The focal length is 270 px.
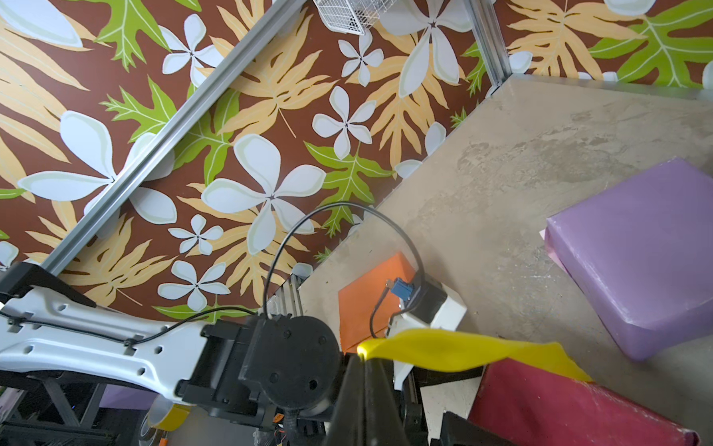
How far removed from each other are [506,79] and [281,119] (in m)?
0.555

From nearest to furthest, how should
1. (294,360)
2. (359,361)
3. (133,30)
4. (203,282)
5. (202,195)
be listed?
(359,361)
(294,360)
(133,30)
(202,195)
(203,282)

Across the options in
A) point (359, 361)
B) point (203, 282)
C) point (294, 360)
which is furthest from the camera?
point (203, 282)

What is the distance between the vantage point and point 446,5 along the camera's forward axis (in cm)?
56.3

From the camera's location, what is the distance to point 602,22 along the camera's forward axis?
1.368ft

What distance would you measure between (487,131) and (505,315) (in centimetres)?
37.1

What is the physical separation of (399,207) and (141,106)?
51.8cm

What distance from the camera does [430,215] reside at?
0.545 m

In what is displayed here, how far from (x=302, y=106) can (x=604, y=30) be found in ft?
1.764

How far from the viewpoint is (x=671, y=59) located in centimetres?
37.7

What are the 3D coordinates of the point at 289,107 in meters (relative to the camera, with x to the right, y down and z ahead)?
(-0.137, -0.222, 0.550)

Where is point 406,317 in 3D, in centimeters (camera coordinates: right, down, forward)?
(4.3, 7.6, 23.3)

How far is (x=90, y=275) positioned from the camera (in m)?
0.567

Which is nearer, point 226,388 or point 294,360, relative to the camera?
point 294,360

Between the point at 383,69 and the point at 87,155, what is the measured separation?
0.572 m

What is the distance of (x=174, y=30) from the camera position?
0.435 metres

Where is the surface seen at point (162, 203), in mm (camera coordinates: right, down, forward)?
(-390, -37, 550)

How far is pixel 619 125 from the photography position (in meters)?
0.398

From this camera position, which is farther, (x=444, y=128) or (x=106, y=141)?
(x=444, y=128)

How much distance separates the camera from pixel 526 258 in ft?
1.260

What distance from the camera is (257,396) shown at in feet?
0.740

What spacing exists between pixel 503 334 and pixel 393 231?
11.28 inches
